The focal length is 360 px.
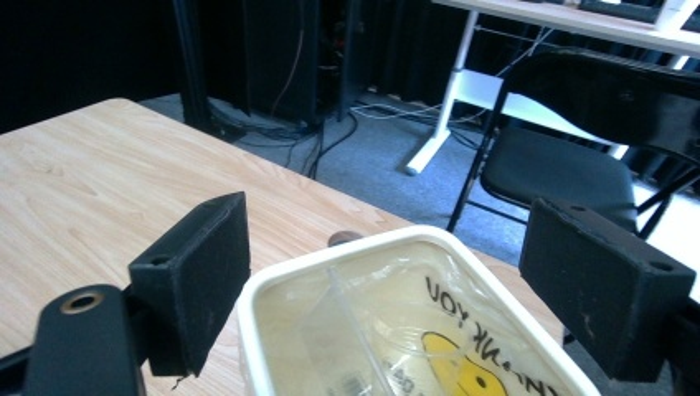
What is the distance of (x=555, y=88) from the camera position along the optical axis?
724 millimetres

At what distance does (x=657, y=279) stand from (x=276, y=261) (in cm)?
37.8

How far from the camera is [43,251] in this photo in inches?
15.26

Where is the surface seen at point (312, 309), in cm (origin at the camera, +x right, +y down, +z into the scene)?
(-2.4, 7.5, 24.0)

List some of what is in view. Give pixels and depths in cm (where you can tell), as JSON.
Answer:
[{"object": "crumpled clear plastic bag", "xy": [397, 329]}, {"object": "tub", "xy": [273, 329], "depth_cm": 22.6}]

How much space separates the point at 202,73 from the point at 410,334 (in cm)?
153.0

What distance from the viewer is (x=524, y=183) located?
88.1 cm

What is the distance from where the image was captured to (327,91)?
1.792 metres

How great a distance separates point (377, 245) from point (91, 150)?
50.9 centimetres

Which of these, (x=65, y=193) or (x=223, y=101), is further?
(x=223, y=101)

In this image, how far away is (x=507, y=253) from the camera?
50.56 inches

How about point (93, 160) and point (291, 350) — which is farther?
point (93, 160)

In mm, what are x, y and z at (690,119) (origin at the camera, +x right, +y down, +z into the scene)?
(594, -136, 621)

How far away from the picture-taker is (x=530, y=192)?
85.9 cm

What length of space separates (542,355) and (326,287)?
13.4cm

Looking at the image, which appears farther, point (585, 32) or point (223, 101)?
point (223, 101)

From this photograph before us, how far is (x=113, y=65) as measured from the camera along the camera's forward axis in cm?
126.2

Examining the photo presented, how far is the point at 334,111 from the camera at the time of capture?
1.815 meters
